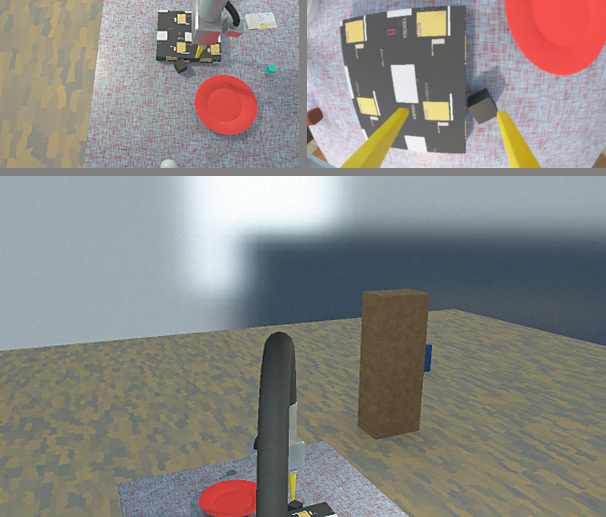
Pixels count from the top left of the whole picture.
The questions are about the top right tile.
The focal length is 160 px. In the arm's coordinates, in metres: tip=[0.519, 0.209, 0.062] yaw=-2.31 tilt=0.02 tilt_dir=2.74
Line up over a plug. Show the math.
Plug: pixel (312, 116)
Where the gripper would land: (456, 83)
Gap right in the image ≈ -0.276 m
Gap up in the image ≈ -0.079 m
Image right, in the arm's axes = (cos(yaw), sin(yaw)) = (cos(-2.31), sin(-2.31)) = (-0.674, -0.739)
Image up, in the arm's axes = (-sin(yaw), cos(yaw)) = (0.739, -0.674)
Move = gap right · image right + gap up · image up = -0.276 · (-0.674, -0.739) + (-0.079) · (0.739, -0.674) = (0.128, 0.257) m
Target = tip + move = (0.519, 0.209) + (0.128, 0.257) = (0.647, 0.466) m
Length of the move = √(0.128² + 0.257²) = 0.287 m
Lined up before moving (within 0.02 m)? 0.287 ≥ 0.02, so no
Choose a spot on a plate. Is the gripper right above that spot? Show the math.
Plate: pixel (557, 10)
Where the gripper would land: (456, 83)
Gap right in the image ≈ 0.119 m
Gap up in the image ≈ 0.085 m
Image right, in the arm's axes = (cos(yaw), sin(yaw)) = (cos(-2.31), sin(-2.31)) = (-0.674, -0.739)
Image up, in the arm's axes = (-sin(yaw), cos(yaw)) = (0.739, -0.674)
Move = gap right · image right + gap up · image up = 0.119 · (-0.674, -0.739) + 0.085 · (0.739, -0.674) = (-0.017, -0.145) m
Target = tip + move = (0.519, 0.209) + (-0.017, -0.145) = (0.502, 0.064) m
Length of the move = √((-0.017)² + (-0.145)²) = 0.146 m
Lined up (within 0.02 m)? 0.146 ≥ 0.02, so no
